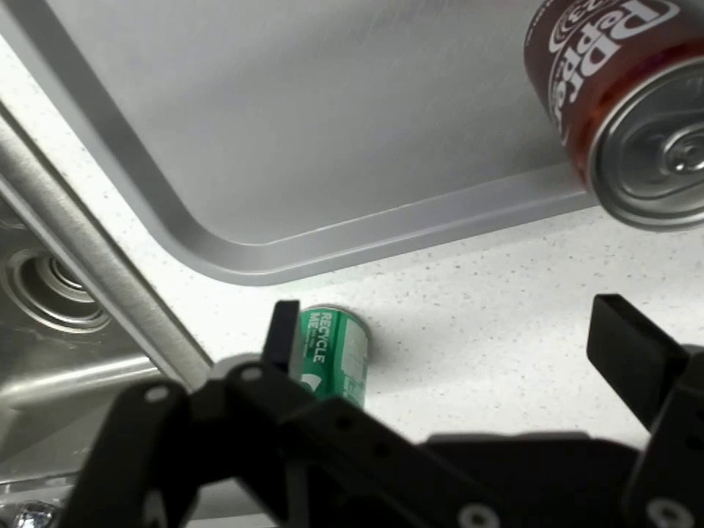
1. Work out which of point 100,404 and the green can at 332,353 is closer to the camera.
the green can at 332,353
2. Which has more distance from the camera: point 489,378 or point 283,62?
point 489,378
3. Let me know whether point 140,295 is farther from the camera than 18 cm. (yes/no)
yes
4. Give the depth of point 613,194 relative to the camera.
about 16.1 cm
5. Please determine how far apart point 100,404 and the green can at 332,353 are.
about 39.8 cm
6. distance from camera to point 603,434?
about 40.5 cm
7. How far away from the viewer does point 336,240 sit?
about 30.1 cm
